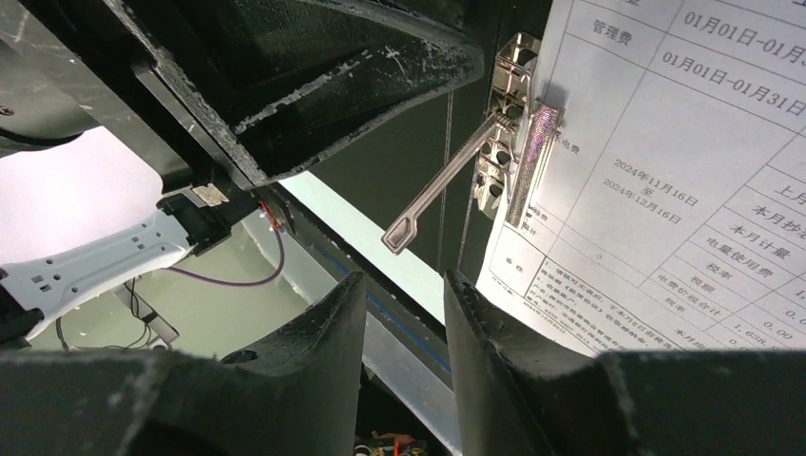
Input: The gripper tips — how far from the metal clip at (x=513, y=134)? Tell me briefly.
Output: Measured from the fingertips, the metal clip at (x=513, y=134) is 2.7 in away.
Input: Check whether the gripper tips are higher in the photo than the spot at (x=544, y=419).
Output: Yes.
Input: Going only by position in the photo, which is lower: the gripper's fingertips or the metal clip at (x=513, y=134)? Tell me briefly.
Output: In the photo, the gripper's fingertips appear lower than the metal clip at (x=513, y=134).
